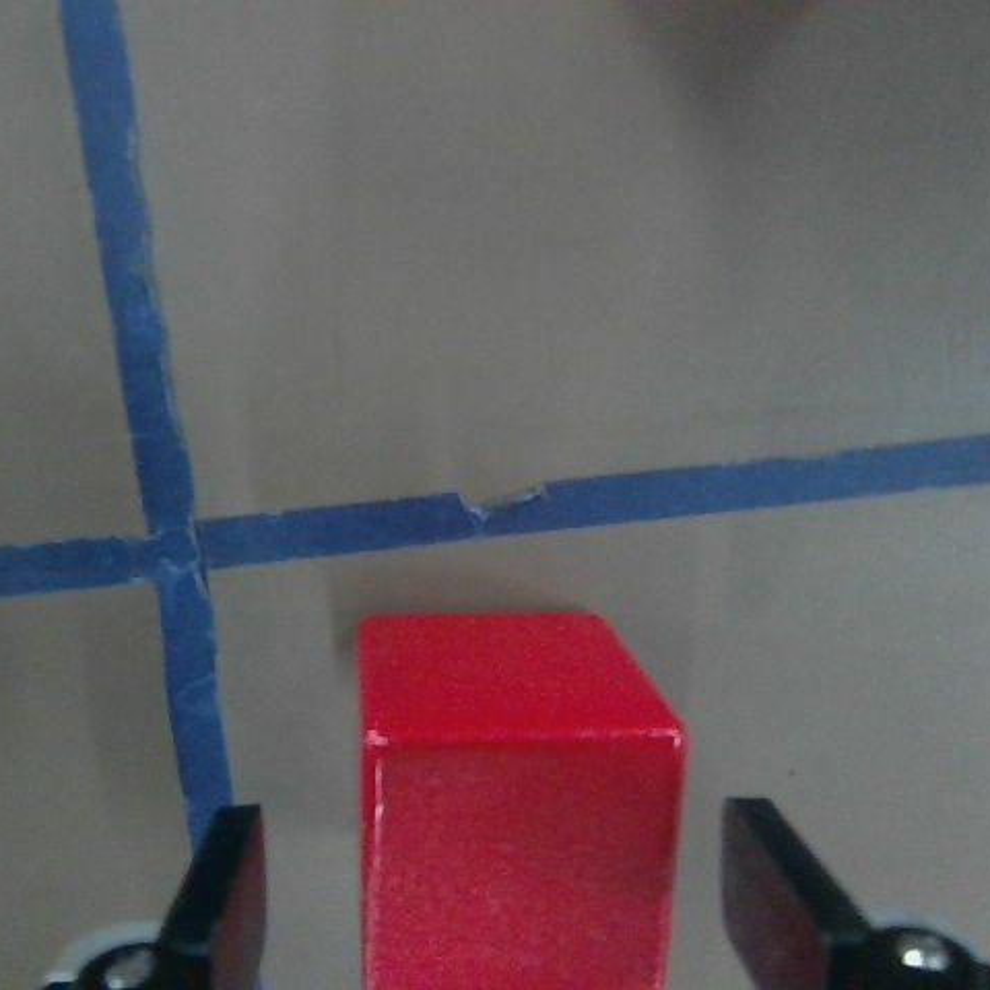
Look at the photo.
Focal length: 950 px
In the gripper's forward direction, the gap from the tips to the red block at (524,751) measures 0.01 metres.
